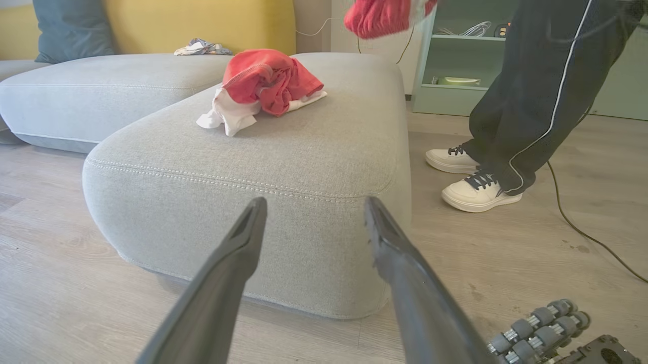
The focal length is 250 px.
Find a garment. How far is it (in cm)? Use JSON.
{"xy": [561, 56], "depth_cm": 52.0}
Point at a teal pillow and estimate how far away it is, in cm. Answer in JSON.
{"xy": [75, 38], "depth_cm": 118.4}
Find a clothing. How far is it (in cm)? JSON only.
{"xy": [199, 47], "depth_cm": 107.9}
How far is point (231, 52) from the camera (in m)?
1.143
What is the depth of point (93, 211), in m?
0.424
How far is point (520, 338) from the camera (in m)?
0.309
